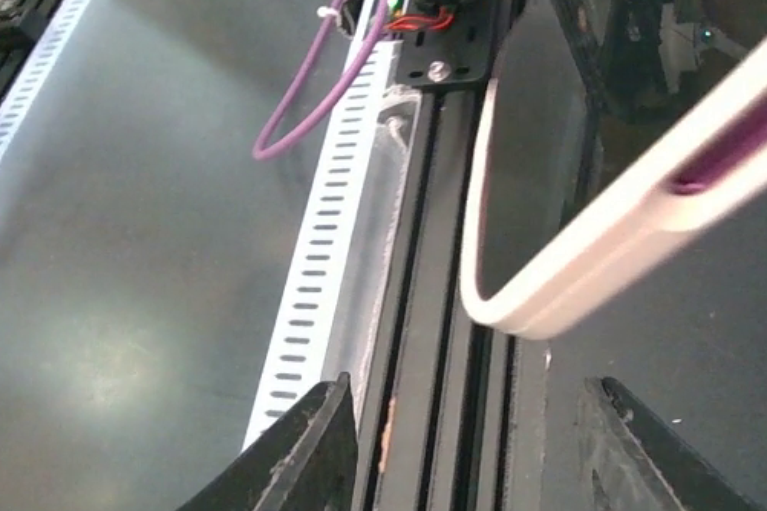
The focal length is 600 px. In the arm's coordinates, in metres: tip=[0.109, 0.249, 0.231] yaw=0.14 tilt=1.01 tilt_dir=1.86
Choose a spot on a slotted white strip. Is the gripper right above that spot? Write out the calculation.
Slotted white strip: pixel (332, 247)
Spot straight below the gripper: (574, 507)
Error right in the picture ≈ -0.141 m
Error up in the picture ≈ 0.156 m
Picture right, in the arm's axes = (cos(yaw), sin(yaw)) = (cos(0.14), sin(0.14)) = (0.990, 0.140)
Picture up, in the arm's axes = (-sin(yaw), cos(yaw)) = (-0.140, 0.990)
Move = error right * picture right + error up * picture up = -0.141 * (0.990, 0.140) + 0.156 * (-0.140, 0.990) = (-0.161, 0.135) m
Goal = tip + move = (0.109, 0.249) + (-0.161, 0.135) = (-0.052, 0.384) m
Length of the move = sqrt((-0.161)^2 + 0.135^2) = 0.210 m
Lined up (within 0.02 m)? 0.210 >= 0.02, so no
